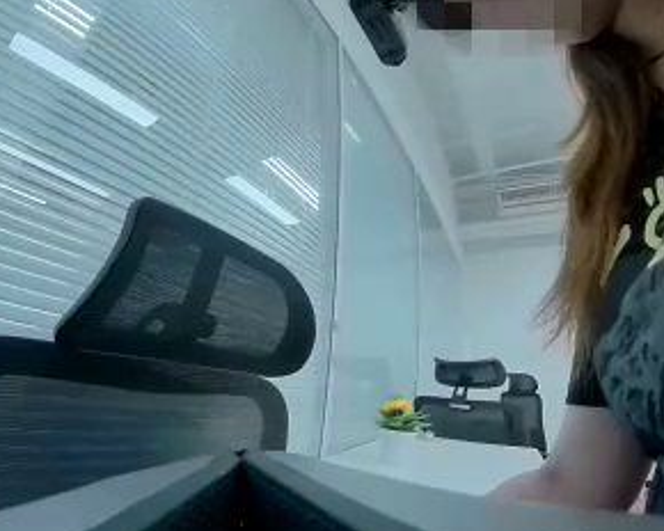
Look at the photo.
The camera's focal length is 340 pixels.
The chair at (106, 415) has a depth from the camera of 0.32 metres.
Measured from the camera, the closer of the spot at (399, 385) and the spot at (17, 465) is the spot at (17, 465).
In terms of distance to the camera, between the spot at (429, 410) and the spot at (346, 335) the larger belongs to the spot at (429, 410).
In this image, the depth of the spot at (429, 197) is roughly 2.57 metres.
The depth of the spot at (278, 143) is 0.87 metres.
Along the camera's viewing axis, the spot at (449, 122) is 3.10 metres out.
